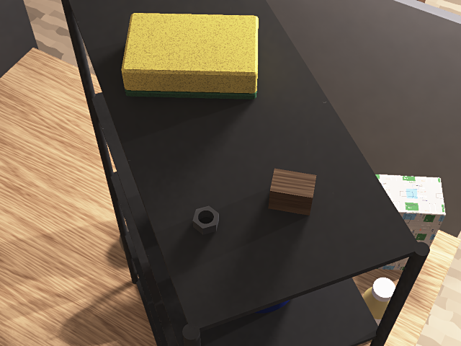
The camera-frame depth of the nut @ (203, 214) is 46.1 centimeters.
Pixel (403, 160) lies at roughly 148.1 centimeters from the camera.
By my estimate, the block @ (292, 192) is 45.0 centimeters from the camera.
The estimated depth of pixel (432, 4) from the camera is 245.7 centimeters.
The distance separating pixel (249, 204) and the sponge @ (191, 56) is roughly 12.7 centimeters.
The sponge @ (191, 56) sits 51.5 centimeters from the camera.
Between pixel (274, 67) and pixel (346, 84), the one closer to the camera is pixel (274, 67).
